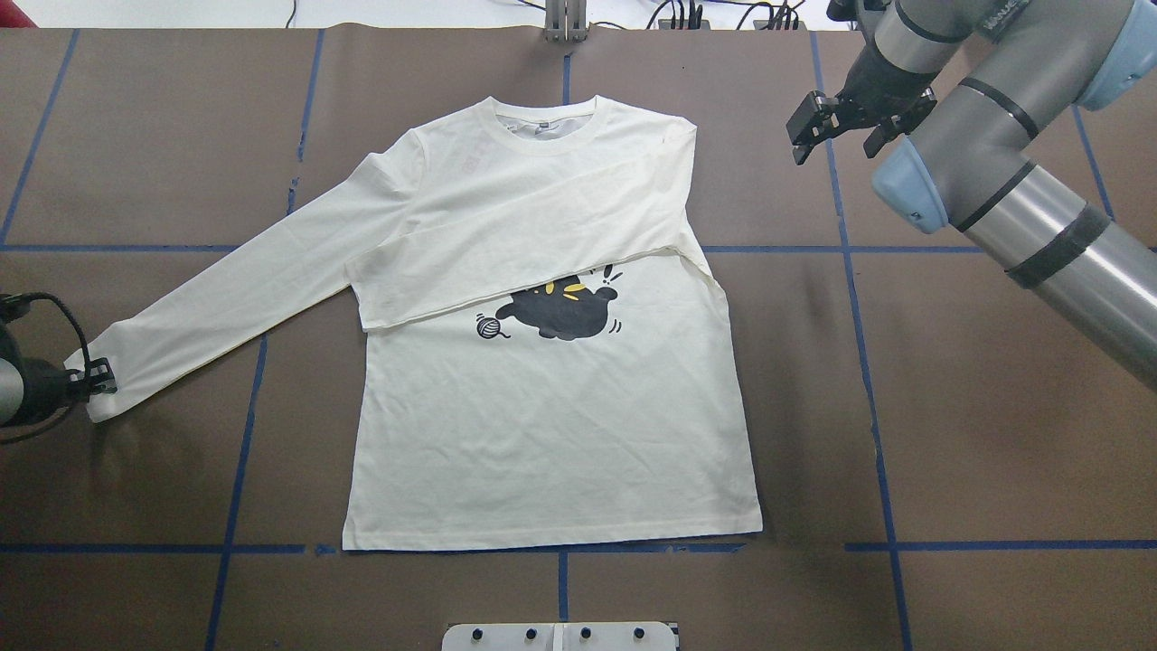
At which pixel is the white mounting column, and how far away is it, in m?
(613, 636), 0.711 m
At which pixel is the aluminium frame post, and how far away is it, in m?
(566, 20), 0.991 m
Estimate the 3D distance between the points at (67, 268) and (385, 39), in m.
0.573
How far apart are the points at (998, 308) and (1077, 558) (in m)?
0.323
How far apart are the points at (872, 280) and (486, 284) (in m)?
0.540
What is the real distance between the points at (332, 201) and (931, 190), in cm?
76.6
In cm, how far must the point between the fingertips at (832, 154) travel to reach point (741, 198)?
17.9
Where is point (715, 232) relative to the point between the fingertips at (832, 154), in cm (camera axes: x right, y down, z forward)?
-11.3, 7.5, 13.9
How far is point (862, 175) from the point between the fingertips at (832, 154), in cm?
21.0
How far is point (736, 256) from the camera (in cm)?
89.7
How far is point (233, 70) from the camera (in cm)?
100.2
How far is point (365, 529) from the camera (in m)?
0.757
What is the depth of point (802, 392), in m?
0.827
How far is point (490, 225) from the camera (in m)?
0.903
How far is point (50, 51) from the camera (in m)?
1.017
